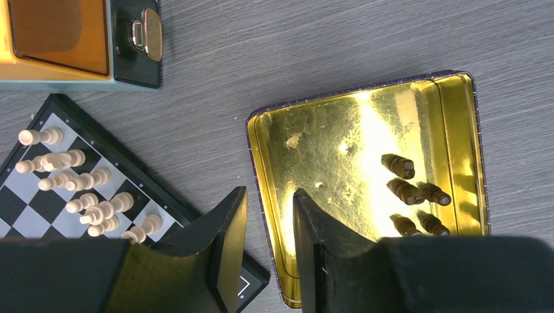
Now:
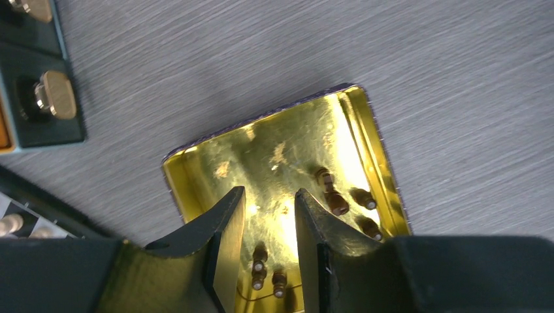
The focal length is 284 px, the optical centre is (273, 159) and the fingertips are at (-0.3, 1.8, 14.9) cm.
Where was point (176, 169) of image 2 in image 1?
[253, 131]
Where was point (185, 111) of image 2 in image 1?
[265, 75]
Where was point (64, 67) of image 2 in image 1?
[155, 9]
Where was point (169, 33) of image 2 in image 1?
out of view
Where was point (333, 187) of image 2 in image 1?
[404, 177]
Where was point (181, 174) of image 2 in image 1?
[255, 137]
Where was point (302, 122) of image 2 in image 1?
[384, 105]
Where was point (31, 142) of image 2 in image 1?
[121, 76]
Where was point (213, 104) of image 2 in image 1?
[295, 72]
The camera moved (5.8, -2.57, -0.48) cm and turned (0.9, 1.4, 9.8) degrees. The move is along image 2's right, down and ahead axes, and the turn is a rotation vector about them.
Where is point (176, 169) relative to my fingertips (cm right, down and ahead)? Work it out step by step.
Same point in image 1: (253, 131)
Lens distortion: small
Corrected for the turn = (253, 131) rotated by (-0.9, -1.4, -9.8) degrees = (242, 140)
Parallax in x = 242 - 176 = 66 px
Pixels from centre = 242 - 273 = -31 px
Depth = (focal length × move right - pixels from centre × move ahead) / parallax = (284 × 5.8 - (-31) × (-0.48)) / 66 = (1647.2 - 14.88) / 66 = 1632.32 / 66 = 24.7 cm
Right of the camera = (x - centre x) × depth / focal length = (176 - 273) × 24.7 / 284 = -8.4 cm
Down from the camera = (y - centre y) × depth / focal length = (169 - 159) × 24.7 / 284 = 0.9 cm
Offset = (right, down, depth) - fingertips = (-8.4, 0.9, 24.7) - (-0.3, 1.8, 14.9) = (-8.1, -0.9, 9.8) cm
Between the fingers? no
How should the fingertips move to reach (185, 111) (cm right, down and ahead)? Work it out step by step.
Same point in image 1: (265, 75)
Lens distortion: small
Corrected for the turn = (265, 75) rotated by (-0.9, -1.4, -9.8) degrees = (244, 83)
Parallax in x = 244 - 185 = 59 px
Pixels from centre = 244 - 273 = -29 px
Depth = (focal length × move right - pixels from centre × move ahead) / parallax = (284 × 5.8 - (-29) × (-0.48)) / 59 = (1647.2 - 13.92) / 59 = 1633.28 / 59 = 27.7 cm
Right of the camera = (x - centre x) × depth / focal length = (185 - 273) × 27.7 / 284 = -8.6 cm
Down from the camera = (y - centre y) × depth / focal length = (111 - 159) × 27.7 / 284 = -4.7 cm
Offset = (right, down, depth) - fingertips = (-8.6, -4.7, 27.7) - (-0.3, 1.8, 14.9) = (-8.3, -6.5, 12.8) cm
Between the fingers? no
